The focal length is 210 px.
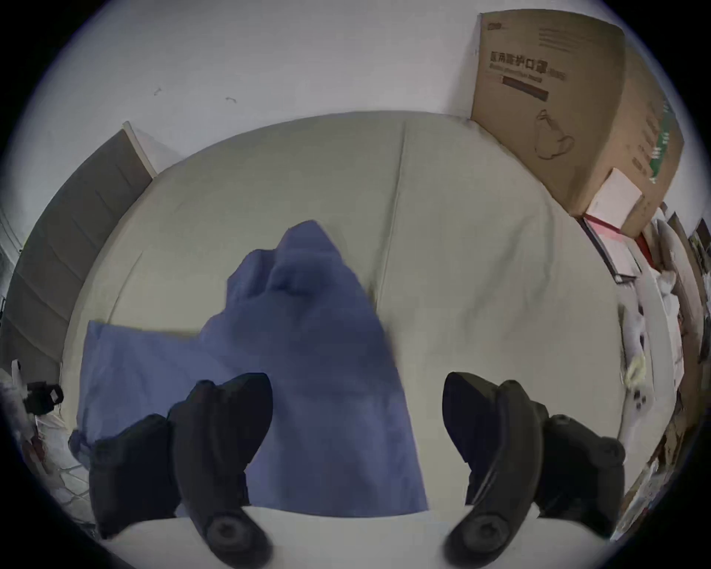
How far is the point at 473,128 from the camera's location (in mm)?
483

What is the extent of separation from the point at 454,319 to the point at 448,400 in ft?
0.333

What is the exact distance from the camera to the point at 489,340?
16.8 centimetres

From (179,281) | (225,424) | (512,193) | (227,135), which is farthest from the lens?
(227,135)

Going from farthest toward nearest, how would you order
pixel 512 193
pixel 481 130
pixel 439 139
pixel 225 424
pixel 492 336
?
1. pixel 481 130
2. pixel 439 139
3. pixel 512 193
4. pixel 492 336
5. pixel 225 424

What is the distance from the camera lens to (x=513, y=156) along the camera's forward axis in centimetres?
38.0

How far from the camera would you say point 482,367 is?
0.157 metres

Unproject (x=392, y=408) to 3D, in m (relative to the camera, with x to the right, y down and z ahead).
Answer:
(0.029, 0.097, 0.146)

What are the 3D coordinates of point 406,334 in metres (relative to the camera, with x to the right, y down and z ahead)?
(0.045, 0.044, 0.179)

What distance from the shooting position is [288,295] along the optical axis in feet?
0.648

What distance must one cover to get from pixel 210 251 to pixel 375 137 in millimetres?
422

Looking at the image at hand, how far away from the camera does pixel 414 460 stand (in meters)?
0.123

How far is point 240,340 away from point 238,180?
0.357 meters

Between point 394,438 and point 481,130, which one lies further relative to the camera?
point 481,130

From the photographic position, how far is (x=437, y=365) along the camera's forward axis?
6.41 inches

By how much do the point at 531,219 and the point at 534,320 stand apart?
189 millimetres

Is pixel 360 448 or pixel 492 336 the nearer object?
pixel 360 448

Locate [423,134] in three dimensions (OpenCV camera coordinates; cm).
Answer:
(17.0, -37.7, 42.3)

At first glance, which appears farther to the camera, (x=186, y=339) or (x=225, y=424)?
(x=186, y=339)

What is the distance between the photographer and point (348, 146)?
39.1 centimetres

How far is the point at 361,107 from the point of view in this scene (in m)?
0.587

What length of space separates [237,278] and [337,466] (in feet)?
0.681

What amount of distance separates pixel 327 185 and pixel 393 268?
0.190 meters
